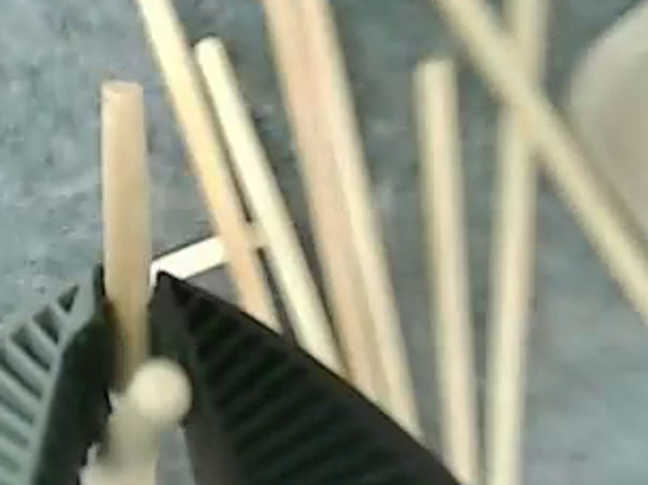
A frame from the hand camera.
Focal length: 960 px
Looking at this photo, what's the depth of the spot at (501,387)? [cm] 22
How far away from the viewer does the spot at (388,436) sit? [cm] 10
Is the spot at (552,236) in front of the spot at (371,11), as seen from the camera? True or false? false
